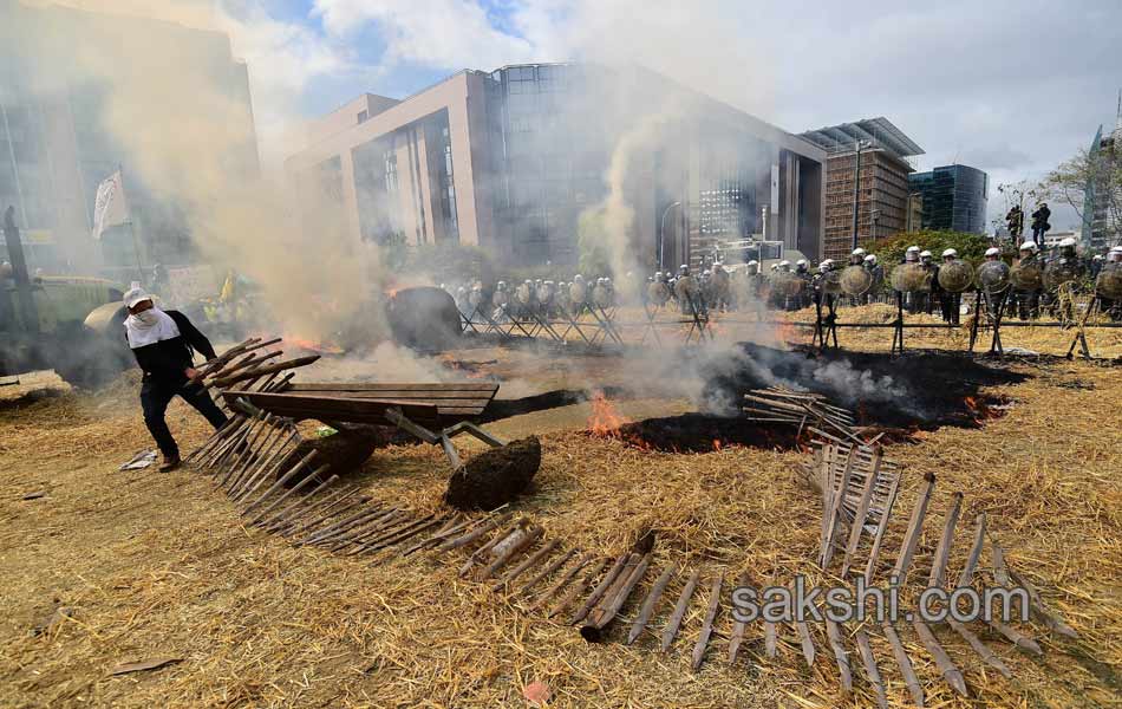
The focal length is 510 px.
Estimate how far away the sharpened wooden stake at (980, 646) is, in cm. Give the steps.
Edge pixels: (950, 620), (1010, 678)
True span ≈ 36.7 cm
Span in the image = √((1010 − 950)² + (678 − 620)²) = 83 px
Distance = focal length × true span / span in the image = 510 × 36.7 / 83 = 225.5 cm
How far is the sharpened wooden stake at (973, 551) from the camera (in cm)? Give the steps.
Edge pixels: (985, 513), (963, 586)
True span ≈ 37.6 cm
Span in the image = √((985 − 963)² + (586 − 513)²) = 76 px
Distance = focal length × true span / span in the image = 510 × 37.6 / 76 = 252.3 cm
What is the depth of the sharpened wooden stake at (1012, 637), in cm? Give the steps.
Edge pixels: (992, 621), (1041, 653)
True span ≈ 26.6 cm
Span in the image = √((1041 − 992)² + (653 − 621)²) = 59 px
Distance = focal length × true span / span in the image = 510 × 26.6 / 59 = 229.9 cm
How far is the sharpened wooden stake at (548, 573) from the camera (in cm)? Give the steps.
Edge pixels: (517, 594), (576, 550)
True span ≈ 44.1 cm
Span in the image = √((576 − 517)² + (594 − 550)²) = 74 px
Distance = focal length × true span / span in the image = 510 × 44.1 / 74 = 303.9 cm
